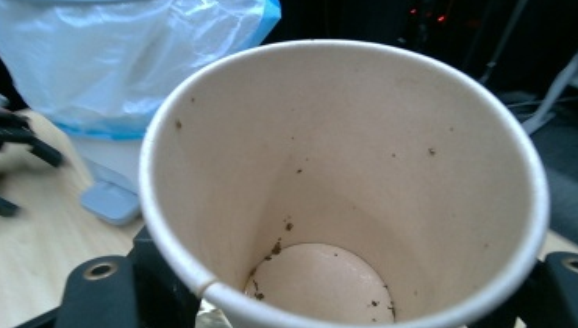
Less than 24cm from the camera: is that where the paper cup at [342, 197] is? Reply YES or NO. YES.
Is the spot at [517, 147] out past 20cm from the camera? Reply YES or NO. NO.
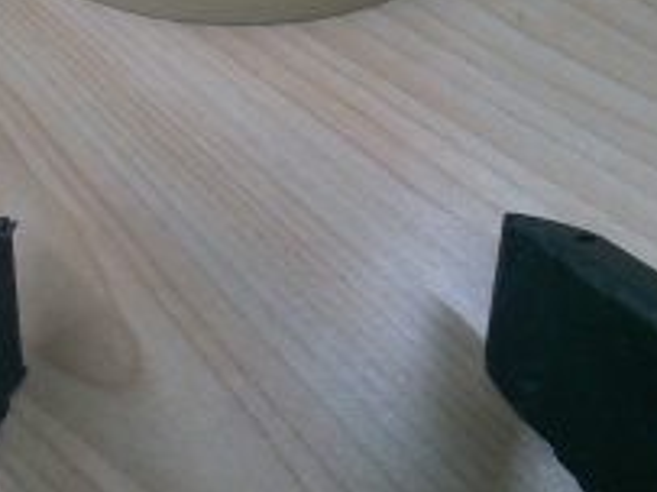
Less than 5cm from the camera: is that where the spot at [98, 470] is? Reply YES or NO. NO.
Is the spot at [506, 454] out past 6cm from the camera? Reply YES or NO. YES.
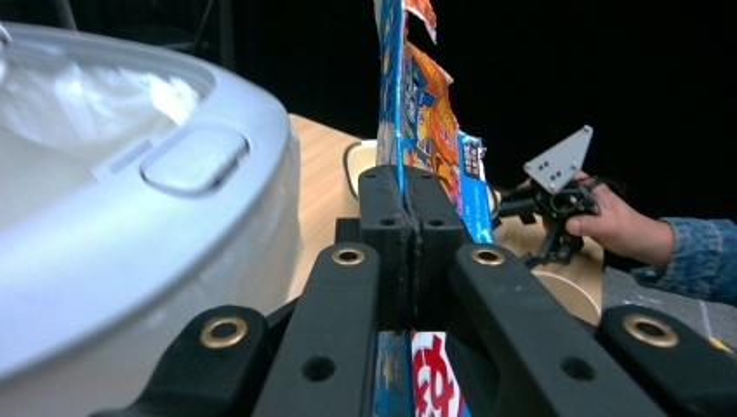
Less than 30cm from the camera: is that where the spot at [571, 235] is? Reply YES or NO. NO.
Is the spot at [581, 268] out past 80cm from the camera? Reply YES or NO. NO.
